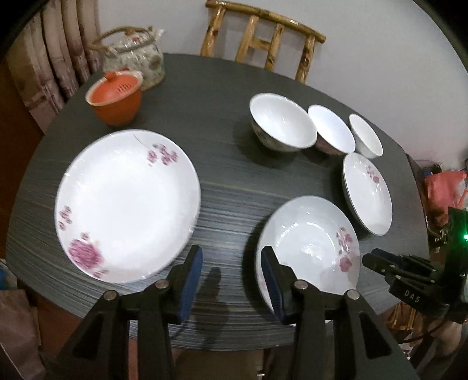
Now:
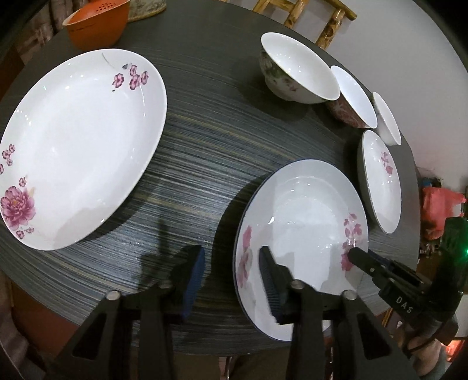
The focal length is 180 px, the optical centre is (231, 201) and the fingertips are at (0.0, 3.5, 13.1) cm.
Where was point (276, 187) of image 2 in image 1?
[279, 221]
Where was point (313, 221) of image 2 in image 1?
[308, 239]
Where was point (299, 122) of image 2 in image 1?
[291, 166]
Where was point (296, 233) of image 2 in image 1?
[299, 251]
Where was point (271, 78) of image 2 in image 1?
[262, 139]
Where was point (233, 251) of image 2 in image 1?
[254, 268]
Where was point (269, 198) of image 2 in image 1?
[275, 229]
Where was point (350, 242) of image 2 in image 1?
[343, 249]
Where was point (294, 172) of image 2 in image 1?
[290, 207]
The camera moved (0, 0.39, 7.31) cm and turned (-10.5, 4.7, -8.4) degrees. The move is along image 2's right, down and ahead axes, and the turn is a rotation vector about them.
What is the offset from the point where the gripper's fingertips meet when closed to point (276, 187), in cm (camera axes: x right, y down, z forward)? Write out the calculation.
In image 1: (279, 221)
Lens distortion: too large to triangulate
Depth ≈ 14.0 cm
Right of the camera = (x - centre x) * depth / focal length = (276 - 231) * 14.0 / 180 = 3.5 cm
Down from the camera = (y - centre y) * depth / focal length = (187 - 201) * 14.0 / 180 = -1.1 cm
From the fingertips = (right, down, depth) - fingertips = (3.5, -1.1, 14.0) - (0.0, 3.5, 13.1) = (3.5, -4.6, 0.9) cm
Would the fingertips close on that exact spot? no
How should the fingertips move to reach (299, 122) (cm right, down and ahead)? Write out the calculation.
In image 1: (291, 166)
Lens distortion: too large to triangulate
Depth ≈ 19.2 cm
Right of the camera ≈ 8.4 cm
Down from the camera ≈ -9.6 cm
From the fingertips = (right, down, depth) - fingertips = (8.4, -9.6, 19.2) - (0.0, 3.5, 13.1) = (8.4, -13.1, 6.1) cm
Would the fingertips close on that exact spot? no
